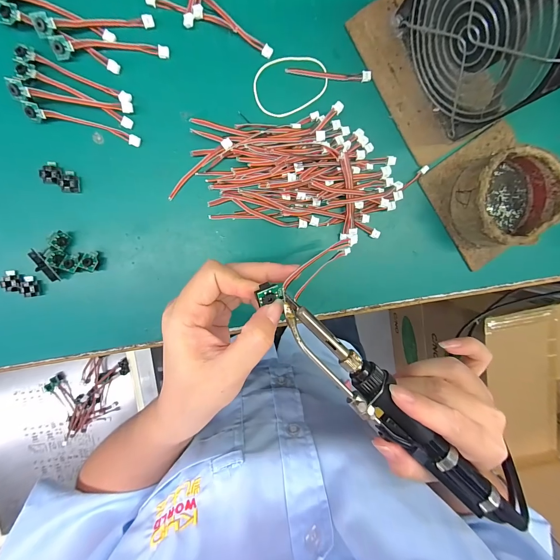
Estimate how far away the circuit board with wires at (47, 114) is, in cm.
23.9
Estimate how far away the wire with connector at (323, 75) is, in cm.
25.3
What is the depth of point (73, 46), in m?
0.23
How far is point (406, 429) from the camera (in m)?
0.17
